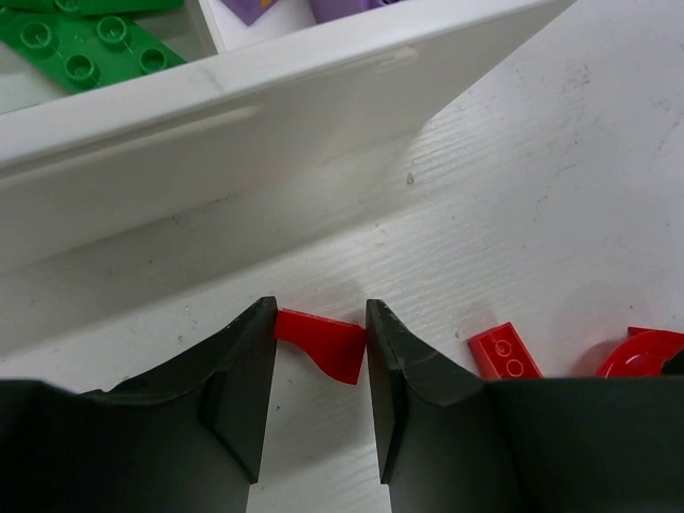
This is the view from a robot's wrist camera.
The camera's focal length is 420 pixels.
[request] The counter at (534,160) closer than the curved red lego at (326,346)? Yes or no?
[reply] No
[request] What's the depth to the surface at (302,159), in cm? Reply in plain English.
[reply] In camera coordinates, the surface at (302,159) has a depth of 13.8 centimetres.
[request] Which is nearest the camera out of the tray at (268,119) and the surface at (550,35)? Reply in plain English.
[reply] Of the tray at (268,119) and the surface at (550,35), the shallower in depth is the tray at (268,119).
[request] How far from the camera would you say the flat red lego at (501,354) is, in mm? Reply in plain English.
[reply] The flat red lego at (501,354) sits 158 millimetres from the camera.
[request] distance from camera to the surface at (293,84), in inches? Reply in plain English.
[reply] The surface at (293,84) lies at roughly 2.7 inches from the camera.
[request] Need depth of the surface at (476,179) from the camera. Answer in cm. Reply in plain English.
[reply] From the lens, the surface at (476,179) is about 17.1 centimetres away.
